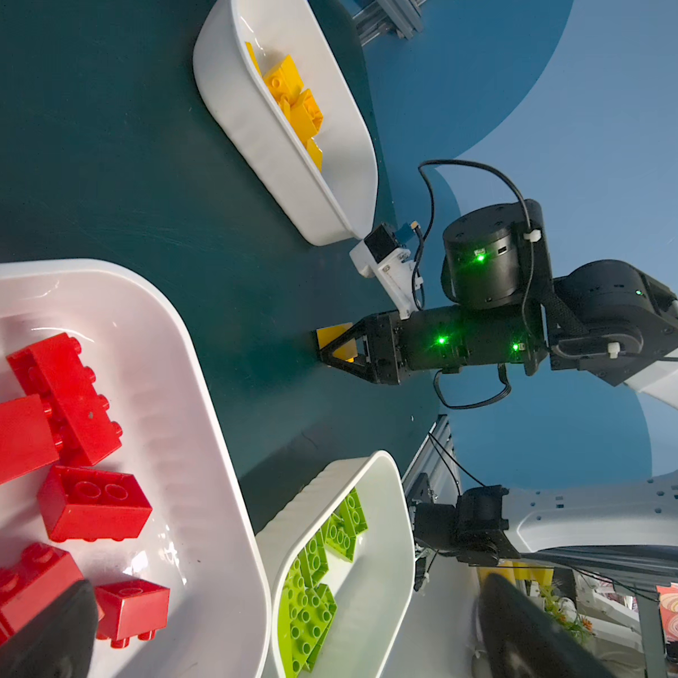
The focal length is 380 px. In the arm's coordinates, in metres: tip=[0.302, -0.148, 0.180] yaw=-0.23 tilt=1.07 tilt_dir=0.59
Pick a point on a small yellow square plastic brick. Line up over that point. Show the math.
Small yellow square plastic brick: at (282, 78)
Spot straight below the gripper: (47, 529)
Offset right in the picture: about 0.164 m
Offset up in the picture: about 0.382 m
Picture right, in the arm's axes = (cos(yaw), sin(yaw)) = (cos(-0.23), sin(-0.23)) = (0.974, -0.228)
Picture up, in the arm's axes = (-sin(yaw), cos(yaw)) = (0.228, 0.974)
Move = offset right * picture right + offset up * picture up = 0.164 * (0.974, -0.228) + 0.382 * (0.228, 0.974) = (0.247, 0.335) m
Target = tip + move = (0.302, -0.148) + (0.247, 0.335) = (0.549, 0.187) m
Length of the move = sqrt(0.247^2 + 0.335^2) = 0.416 m
Lined up to begin with (within 0.02 m)? 0.416 >= 0.02, so no
